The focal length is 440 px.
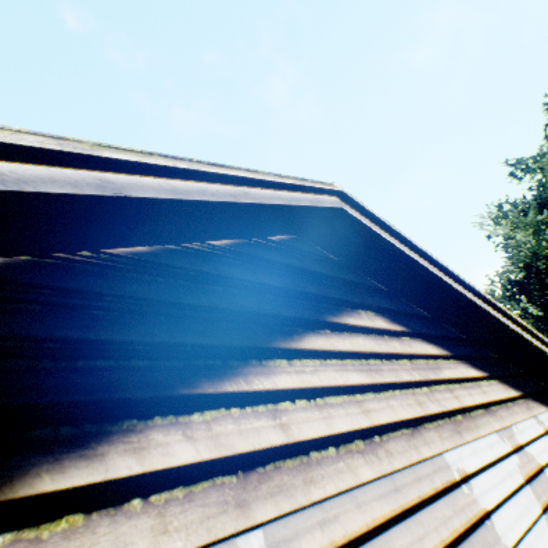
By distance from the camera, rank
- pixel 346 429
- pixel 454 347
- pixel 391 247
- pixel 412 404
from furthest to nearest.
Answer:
pixel 454 347 > pixel 391 247 > pixel 412 404 > pixel 346 429

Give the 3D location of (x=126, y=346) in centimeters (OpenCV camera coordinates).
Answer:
(-65, 32, 204)

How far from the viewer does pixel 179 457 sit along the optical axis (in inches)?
73.3

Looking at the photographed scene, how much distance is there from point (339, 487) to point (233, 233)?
1.77m

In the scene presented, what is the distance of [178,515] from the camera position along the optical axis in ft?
5.59

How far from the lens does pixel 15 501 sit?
4.62 feet

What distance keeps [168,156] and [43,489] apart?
1415mm

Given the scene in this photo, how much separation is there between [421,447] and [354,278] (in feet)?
5.84

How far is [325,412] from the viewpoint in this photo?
8.84 ft

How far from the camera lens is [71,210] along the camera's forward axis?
1712 millimetres

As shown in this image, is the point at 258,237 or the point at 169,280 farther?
the point at 258,237

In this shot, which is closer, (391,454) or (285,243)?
(391,454)

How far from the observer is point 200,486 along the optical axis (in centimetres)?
184

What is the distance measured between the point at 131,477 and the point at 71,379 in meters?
0.43

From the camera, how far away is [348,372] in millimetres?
3186

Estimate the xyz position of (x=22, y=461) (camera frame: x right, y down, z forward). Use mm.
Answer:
(-788, 588, 1486)

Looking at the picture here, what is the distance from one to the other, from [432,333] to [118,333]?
3857 millimetres

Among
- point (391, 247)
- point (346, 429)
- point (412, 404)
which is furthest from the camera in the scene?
point (391, 247)

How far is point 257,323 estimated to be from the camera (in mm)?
2825

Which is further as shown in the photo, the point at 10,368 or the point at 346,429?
the point at 346,429

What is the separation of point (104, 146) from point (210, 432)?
1.31m

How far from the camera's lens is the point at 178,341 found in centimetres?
227

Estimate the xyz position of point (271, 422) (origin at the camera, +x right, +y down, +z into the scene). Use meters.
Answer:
(-0.01, 0.76, 2.34)
